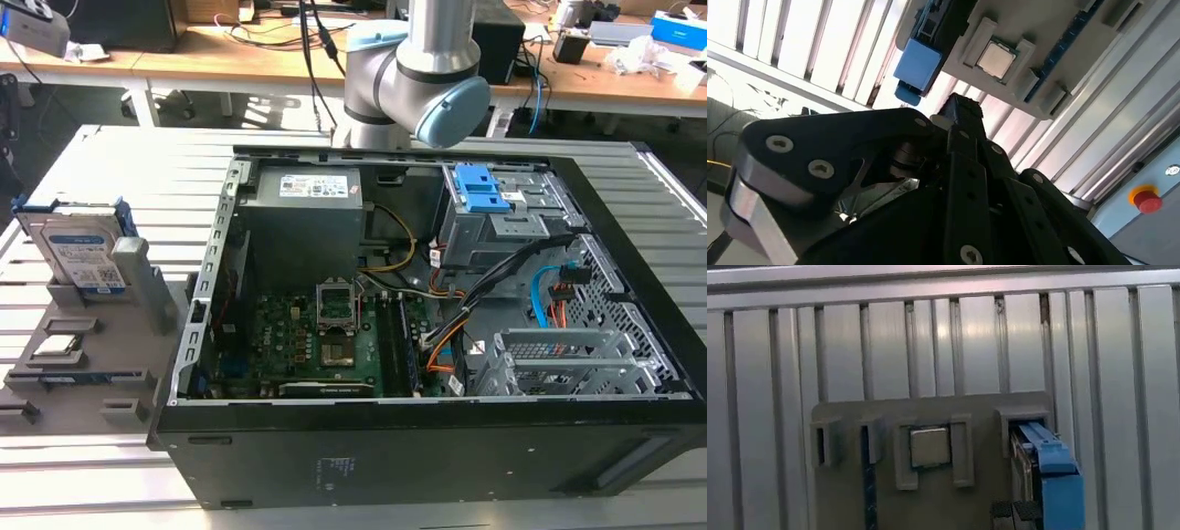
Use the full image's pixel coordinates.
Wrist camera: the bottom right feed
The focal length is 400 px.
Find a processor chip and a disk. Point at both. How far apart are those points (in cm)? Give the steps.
Processor chip: pixel (929, 447), depth ≈ 33.2 cm
Disk: pixel (1055, 487), depth ≈ 19.2 cm
Gap across the image ≈ 8.1 cm
Depth gap = 33.2 − 19.2 = 14.0 cm
Distance = √(gap across the image² + depth gap²) = √(8.1² + 14.0²) = 16.2 cm
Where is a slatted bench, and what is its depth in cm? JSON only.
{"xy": [1170, 422], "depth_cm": 35.6}
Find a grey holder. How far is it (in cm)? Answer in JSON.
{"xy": [929, 522], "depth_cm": 33.8}
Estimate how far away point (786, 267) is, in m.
0.350
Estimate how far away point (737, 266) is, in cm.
118.8
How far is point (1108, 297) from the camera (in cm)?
35.7
